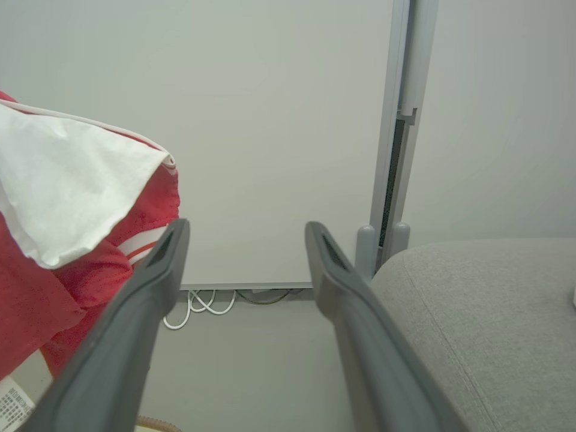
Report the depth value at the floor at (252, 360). About 65.6 cm.
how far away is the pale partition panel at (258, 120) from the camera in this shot About 59.3 cm.
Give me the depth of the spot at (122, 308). About 6.7 cm.
